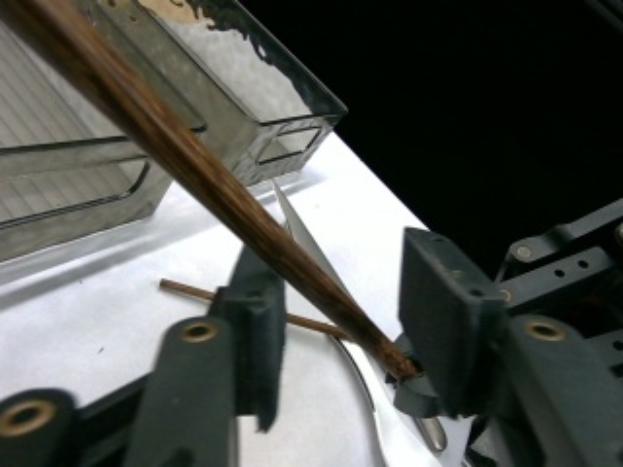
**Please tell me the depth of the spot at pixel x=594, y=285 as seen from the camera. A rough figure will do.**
15 centimeters

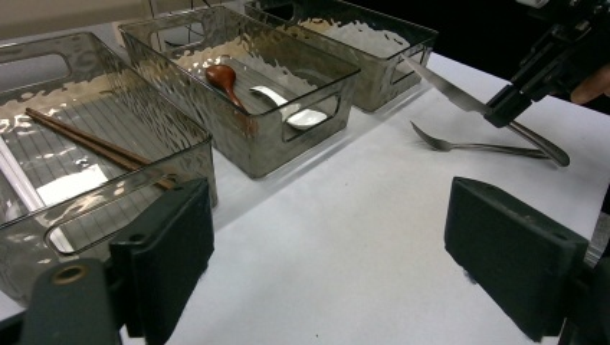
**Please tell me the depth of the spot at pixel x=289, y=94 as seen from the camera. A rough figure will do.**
43 centimeters

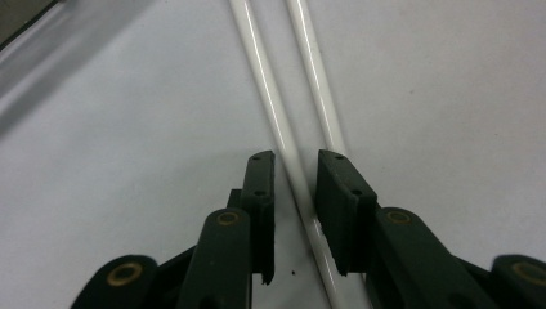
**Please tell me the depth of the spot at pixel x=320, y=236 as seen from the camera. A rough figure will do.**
11 centimeters

